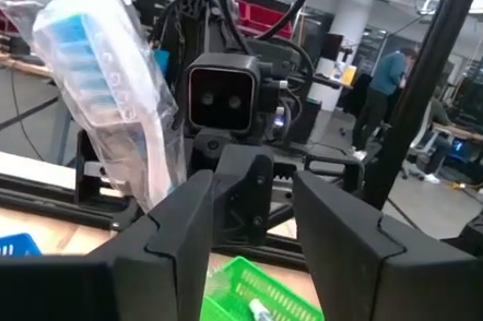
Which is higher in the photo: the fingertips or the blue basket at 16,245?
the fingertips
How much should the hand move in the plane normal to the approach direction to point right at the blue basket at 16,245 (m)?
0.271 m left, 0.236 m down
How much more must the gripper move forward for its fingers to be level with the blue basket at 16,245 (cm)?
26.9 cm
